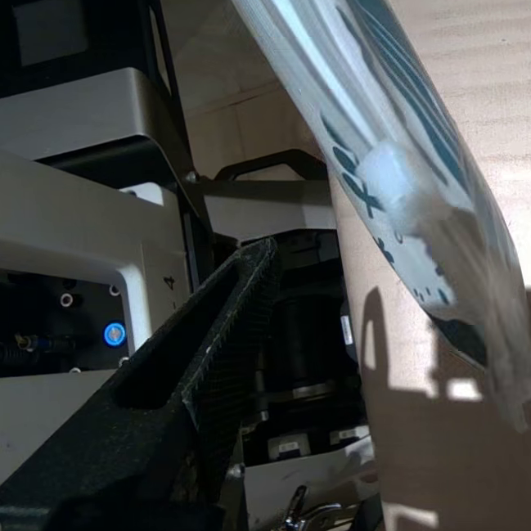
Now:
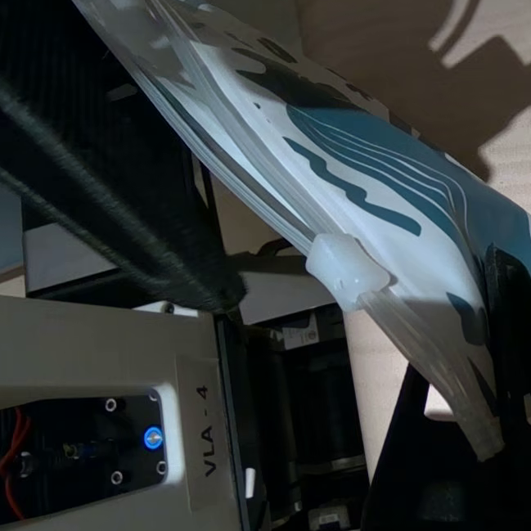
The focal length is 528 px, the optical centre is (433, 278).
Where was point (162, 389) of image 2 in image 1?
[128, 272]
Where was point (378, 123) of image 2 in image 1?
moved
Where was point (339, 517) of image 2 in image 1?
[299, 445]
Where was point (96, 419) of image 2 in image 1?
[49, 316]
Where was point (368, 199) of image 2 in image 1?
moved
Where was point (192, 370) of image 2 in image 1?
[159, 258]
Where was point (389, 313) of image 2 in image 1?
moved
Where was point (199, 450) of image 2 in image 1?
hidden
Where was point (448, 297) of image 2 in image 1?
moved
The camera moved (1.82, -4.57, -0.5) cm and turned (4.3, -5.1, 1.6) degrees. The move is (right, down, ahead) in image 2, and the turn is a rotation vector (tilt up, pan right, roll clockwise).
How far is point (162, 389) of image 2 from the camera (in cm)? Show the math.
Same point in image 1: (128, 272)
Lens distortion: small
With the camera's turn undone = (128, 272) rotated by (-4.3, 5.1, -1.6) degrees = (188, 319)
Parallax in y = 319 - 389 = -70 px
Pixels from centre = 319 - 278 = 41 px
Depth = (focal length * move down - pixels from centre * move ahead) / parallax = (528 * (-4.57) - 41 * (-0.5)) / (-70) = (-2412.96 - (-20.5)) / (-70) = -2392.46 / (-70) = 34.2 cm
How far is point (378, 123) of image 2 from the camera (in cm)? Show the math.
Same point in image 1: it moved, so can't triangulate
Depth ≈ 12.4 cm
